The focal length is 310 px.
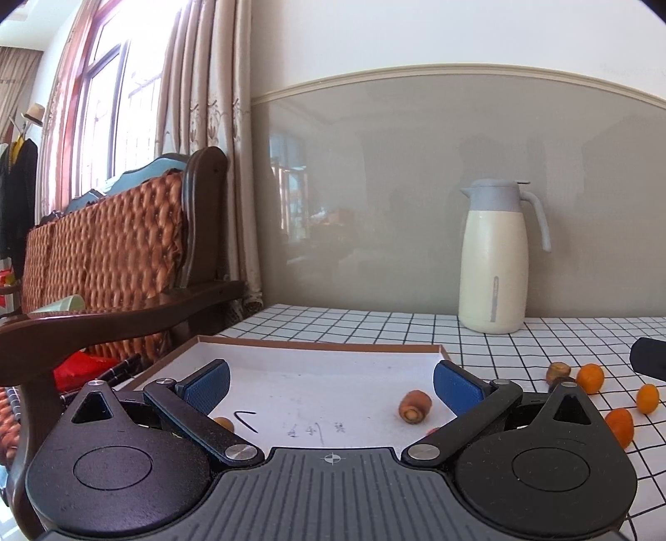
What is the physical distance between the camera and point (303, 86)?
67.2 centimetres

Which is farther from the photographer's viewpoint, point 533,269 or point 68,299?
point 68,299

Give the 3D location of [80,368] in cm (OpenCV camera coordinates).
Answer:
(-62.1, 19.8, 56.0)

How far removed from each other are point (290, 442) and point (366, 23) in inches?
35.61

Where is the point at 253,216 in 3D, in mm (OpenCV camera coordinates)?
(-200, -181, 756)

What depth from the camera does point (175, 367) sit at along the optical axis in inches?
13.72

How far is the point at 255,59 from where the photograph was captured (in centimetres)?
71.4

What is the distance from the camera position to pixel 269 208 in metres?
0.765

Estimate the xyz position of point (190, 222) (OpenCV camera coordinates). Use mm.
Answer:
(-321, -147, 639)

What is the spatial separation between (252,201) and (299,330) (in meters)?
0.371

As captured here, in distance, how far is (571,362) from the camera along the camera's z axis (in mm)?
355

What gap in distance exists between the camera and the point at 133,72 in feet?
3.469

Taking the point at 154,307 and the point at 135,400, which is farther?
the point at 154,307

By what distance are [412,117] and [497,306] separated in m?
0.444

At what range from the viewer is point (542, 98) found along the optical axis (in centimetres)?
48.4

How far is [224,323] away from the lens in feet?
2.356

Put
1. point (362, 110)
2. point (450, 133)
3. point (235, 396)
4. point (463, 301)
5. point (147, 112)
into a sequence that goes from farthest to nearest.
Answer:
1. point (147, 112)
2. point (362, 110)
3. point (450, 133)
4. point (463, 301)
5. point (235, 396)

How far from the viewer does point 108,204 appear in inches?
30.11

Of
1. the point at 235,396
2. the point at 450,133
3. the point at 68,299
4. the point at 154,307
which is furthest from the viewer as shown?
the point at 68,299

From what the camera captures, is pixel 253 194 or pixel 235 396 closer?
pixel 235 396

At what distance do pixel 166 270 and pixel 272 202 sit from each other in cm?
31.2

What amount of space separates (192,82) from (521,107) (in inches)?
34.10

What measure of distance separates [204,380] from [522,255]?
0.537m
